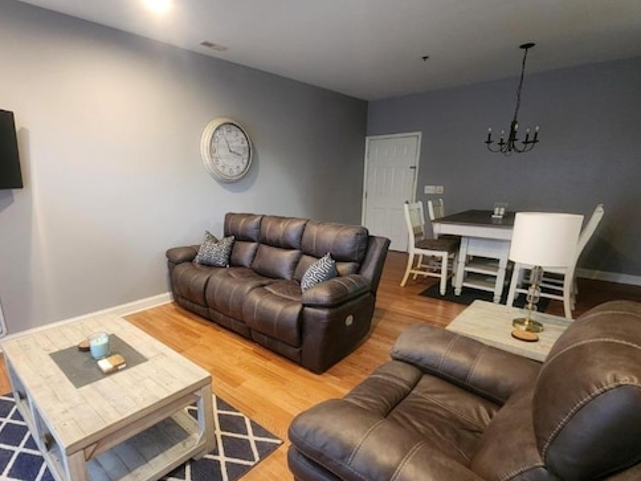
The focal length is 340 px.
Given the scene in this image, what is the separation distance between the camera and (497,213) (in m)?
4.37

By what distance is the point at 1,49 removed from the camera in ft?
7.73

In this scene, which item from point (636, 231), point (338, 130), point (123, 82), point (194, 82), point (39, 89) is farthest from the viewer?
point (338, 130)

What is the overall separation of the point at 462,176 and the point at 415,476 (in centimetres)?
524

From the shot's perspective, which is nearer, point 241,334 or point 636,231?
point 241,334

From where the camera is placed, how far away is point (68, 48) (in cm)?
269

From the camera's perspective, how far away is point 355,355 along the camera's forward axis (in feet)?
8.71

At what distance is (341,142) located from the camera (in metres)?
5.80

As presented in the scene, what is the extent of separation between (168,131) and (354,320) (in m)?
2.60

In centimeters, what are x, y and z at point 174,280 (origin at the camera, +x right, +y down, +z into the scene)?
(-150, 41, 332)

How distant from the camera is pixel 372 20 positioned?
10.0ft

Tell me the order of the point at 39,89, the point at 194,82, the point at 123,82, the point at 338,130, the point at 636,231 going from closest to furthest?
1. the point at 39,89
2. the point at 123,82
3. the point at 194,82
4. the point at 636,231
5. the point at 338,130

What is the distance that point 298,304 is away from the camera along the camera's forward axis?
247cm

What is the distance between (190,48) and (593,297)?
503 centimetres

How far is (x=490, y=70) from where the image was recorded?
15.3ft

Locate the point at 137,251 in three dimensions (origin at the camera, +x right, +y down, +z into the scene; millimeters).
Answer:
(-1854, 113, 3257)

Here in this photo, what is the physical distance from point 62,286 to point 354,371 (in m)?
2.58

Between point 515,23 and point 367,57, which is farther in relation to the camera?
point 367,57

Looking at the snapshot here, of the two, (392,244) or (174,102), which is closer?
(174,102)

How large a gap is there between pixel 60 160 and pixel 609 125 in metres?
5.83

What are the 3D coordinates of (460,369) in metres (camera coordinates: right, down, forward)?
(0.60, 0.57, 1.52)

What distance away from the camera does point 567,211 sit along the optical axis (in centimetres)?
488

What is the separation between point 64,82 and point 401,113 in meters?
4.73
